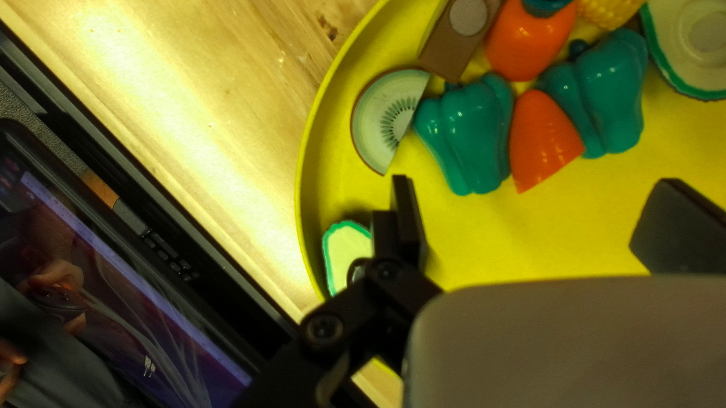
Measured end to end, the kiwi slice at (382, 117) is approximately 4.3 cm.
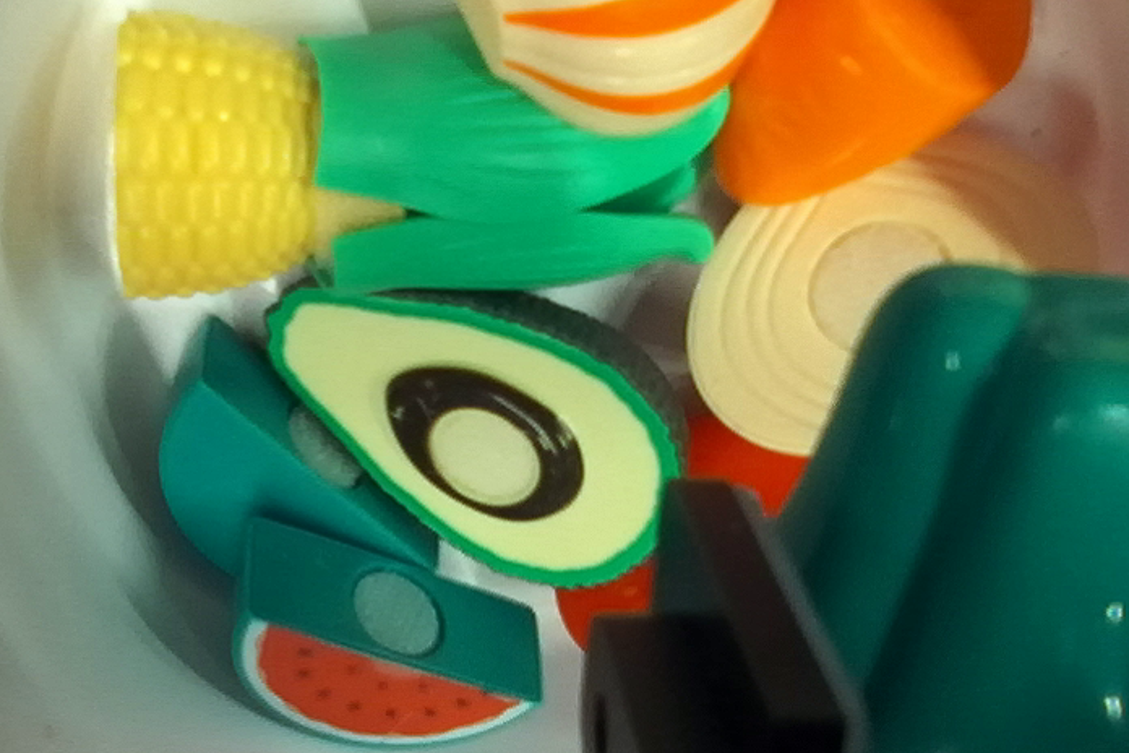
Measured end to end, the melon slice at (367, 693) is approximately 5.0 cm.
